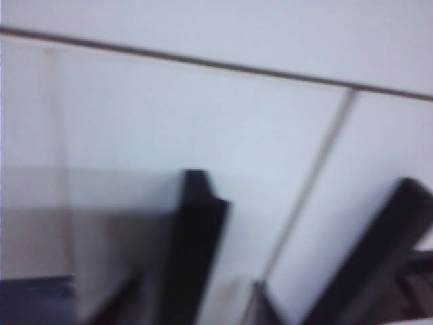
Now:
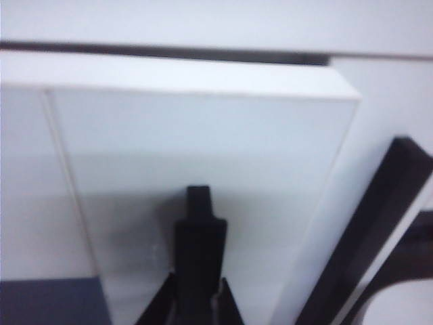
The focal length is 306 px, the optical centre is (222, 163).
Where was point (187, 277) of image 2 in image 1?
moved
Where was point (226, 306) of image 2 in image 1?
on the gripper
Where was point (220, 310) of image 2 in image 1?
on the gripper
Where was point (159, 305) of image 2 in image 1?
on the gripper
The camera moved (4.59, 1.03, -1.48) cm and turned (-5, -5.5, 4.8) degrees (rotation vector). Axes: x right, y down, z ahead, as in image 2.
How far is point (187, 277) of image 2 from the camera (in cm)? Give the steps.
In image 1: it moved, so can't triangulate
Estimated depth ≈ 8.1 cm
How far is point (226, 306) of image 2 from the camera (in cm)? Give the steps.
In image 1: it moves with the camera, so can't triangulate
Estimated depth ≈ 7.8 cm
